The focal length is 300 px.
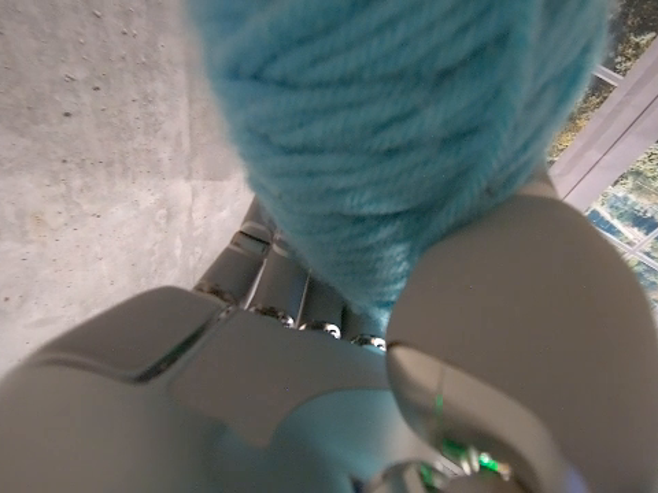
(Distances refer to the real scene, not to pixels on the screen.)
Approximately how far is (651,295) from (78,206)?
1107 millimetres

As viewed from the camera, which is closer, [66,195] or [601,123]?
[601,123]

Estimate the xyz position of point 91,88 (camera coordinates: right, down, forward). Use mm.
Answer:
(-365, -226, 524)

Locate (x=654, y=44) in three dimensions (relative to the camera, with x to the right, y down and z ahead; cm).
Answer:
(47.5, -27.3, 40.6)

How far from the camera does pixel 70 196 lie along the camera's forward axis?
579mm

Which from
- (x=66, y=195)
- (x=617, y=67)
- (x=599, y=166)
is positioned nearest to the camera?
(x=617, y=67)

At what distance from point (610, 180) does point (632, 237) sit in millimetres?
120

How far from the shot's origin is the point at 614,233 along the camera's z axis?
1.748ft

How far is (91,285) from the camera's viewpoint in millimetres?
712

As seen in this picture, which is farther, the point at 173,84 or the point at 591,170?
the point at 173,84

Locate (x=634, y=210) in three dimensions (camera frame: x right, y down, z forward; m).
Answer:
(0.557, -0.062, 0.502)

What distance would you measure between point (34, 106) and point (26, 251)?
0.739 ft

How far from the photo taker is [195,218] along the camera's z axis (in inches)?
35.73

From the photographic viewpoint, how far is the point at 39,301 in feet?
2.057

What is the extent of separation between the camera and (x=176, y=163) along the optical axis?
751 mm

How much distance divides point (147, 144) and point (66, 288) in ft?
1.016

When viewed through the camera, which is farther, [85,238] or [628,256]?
[85,238]

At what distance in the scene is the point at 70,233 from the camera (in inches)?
24.14

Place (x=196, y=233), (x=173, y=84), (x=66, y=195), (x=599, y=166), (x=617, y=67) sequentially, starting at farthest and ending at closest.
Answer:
(x=196, y=233) → (x=173, y=84) → (x=66, y=195) → (x=599, y=166) → (x=617, y=67)

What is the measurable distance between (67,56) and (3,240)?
276mm

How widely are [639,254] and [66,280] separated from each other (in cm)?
111.6

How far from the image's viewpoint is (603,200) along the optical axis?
1.705 feet

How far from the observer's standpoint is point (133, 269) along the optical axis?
2.622 feet
